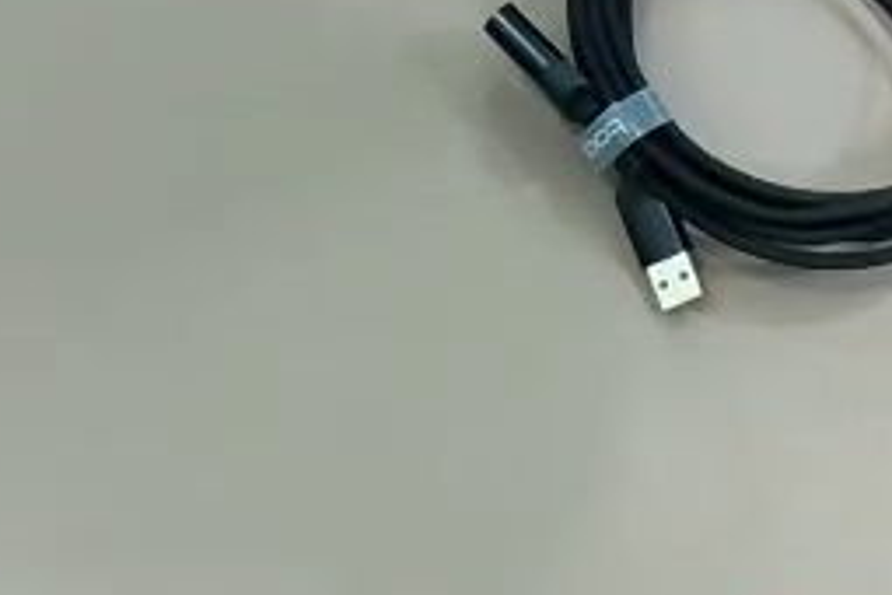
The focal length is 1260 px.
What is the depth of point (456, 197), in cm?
32.2
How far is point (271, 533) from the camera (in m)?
0.295
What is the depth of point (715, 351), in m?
0.312
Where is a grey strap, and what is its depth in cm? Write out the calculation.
Position in the image: (634, 113)
Opposite edges: (585, 156), (659, 98)
Size in the image = sqrt((659 - 585)**2 + (156 - 98)**2) = 94 px
Real size ~ 2.4 cm
Depth = focal length * real size / size in the image = 1260 * 2.4 / 94 = 32.2 cm
